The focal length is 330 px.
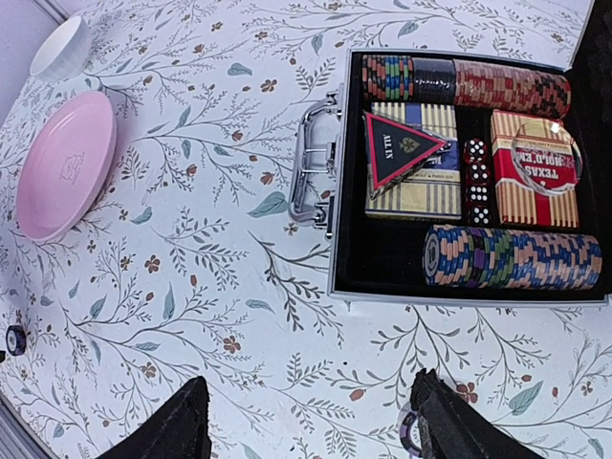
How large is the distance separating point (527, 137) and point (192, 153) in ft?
0.940

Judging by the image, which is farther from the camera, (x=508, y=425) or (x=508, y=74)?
(x=508, y=74)

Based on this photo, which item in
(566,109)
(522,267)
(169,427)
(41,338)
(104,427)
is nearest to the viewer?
(169,427)

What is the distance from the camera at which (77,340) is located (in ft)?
0.882

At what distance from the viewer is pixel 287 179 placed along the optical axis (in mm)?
264

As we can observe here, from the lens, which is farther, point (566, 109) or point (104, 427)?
point (104, 427)

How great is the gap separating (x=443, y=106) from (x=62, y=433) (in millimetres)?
502

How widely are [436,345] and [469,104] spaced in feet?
0.601

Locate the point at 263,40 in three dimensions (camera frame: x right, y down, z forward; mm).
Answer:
(-48, -204, 314)

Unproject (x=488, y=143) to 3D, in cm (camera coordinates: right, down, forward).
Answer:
(13.9, -6.5, 22.0)

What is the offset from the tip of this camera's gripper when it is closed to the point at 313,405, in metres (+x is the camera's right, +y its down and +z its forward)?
(0.003, 0.077, 0.120)

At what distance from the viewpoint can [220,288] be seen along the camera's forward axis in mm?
251

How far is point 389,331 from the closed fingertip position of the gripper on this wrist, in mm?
137

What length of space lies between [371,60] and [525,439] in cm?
31.3

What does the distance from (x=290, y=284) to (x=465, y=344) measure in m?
0.136

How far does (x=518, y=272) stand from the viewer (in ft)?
0.555

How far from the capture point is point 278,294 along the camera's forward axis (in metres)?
0.240

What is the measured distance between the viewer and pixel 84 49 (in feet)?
1.195

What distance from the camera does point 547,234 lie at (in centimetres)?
17.2

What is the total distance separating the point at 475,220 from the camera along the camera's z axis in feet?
0.664

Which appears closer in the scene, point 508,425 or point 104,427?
point 508,425

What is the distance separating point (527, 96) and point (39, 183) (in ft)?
1.818

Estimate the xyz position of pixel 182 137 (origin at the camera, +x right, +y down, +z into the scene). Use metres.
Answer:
(-0.124, -0.090, 0.300)

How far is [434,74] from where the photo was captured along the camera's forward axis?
0.216m

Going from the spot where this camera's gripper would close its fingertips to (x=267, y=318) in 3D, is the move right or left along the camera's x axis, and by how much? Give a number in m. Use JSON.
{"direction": "left", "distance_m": 0.031}

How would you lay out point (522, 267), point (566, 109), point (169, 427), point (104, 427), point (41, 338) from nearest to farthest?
point (169, 427)
point (522, 267)
point (566, 109)
point (104, 427)
point (41, 338)

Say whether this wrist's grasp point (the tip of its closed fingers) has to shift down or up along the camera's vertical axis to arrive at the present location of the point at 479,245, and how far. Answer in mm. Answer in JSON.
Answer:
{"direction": "up", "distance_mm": 42}
